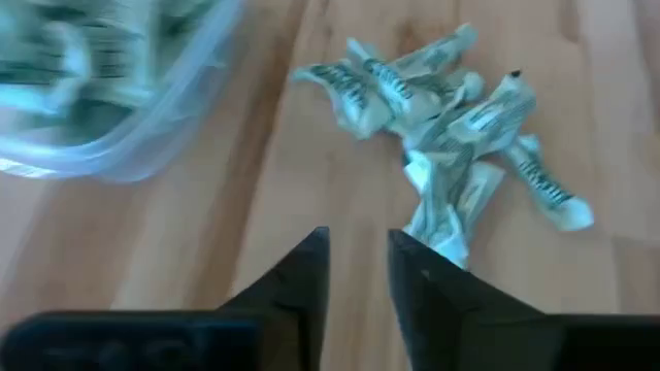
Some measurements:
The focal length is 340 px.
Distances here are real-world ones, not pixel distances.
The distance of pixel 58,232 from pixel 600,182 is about 10.6 inches.
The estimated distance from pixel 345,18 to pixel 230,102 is 3.5 inches.
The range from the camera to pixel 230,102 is 6.8 inches.
